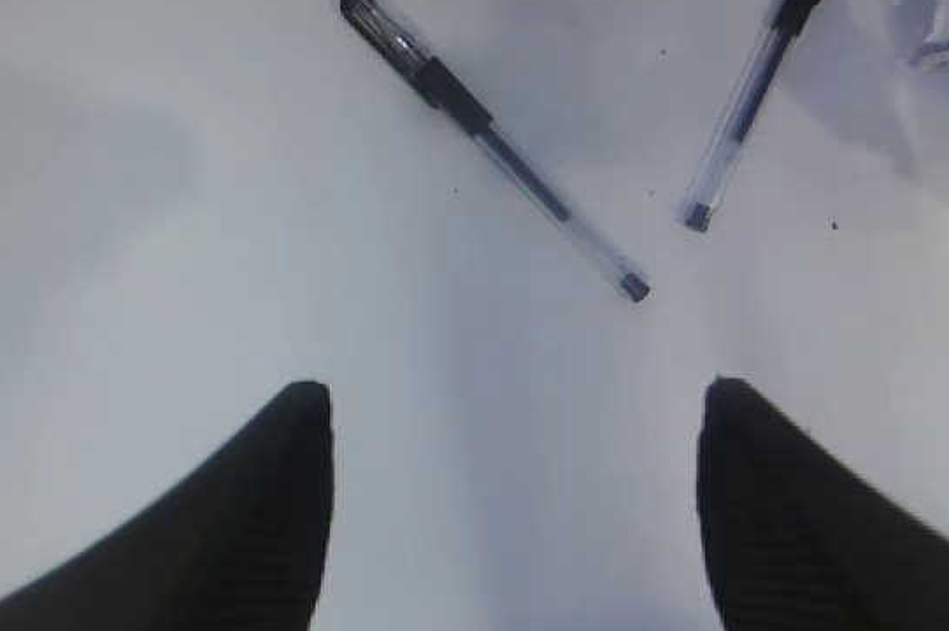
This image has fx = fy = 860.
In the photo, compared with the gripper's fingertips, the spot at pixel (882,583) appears lower.
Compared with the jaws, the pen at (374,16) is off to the left.
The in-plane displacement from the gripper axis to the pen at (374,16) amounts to 1.9 inches to the left and 1.2 inches up.
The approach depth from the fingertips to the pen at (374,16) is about 7.9 inches.
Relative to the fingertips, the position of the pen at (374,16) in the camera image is higher.
